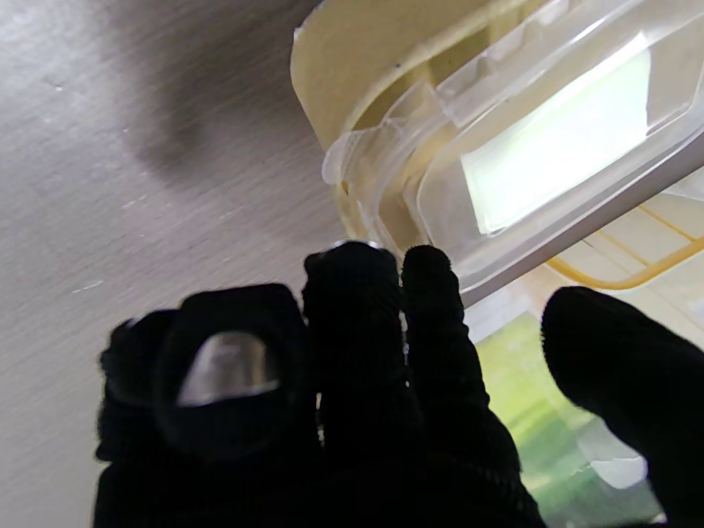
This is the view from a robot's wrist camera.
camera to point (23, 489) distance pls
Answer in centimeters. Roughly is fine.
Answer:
27cm from the camera.
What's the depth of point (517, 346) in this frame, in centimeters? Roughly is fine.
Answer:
37cm.
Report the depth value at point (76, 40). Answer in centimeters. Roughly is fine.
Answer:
Close to 10cm.
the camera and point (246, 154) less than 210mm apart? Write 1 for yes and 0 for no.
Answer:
1
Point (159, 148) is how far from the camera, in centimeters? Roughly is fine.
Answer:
Close to 14cm.
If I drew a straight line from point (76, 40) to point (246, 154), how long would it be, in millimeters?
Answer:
It comes to 65mm.
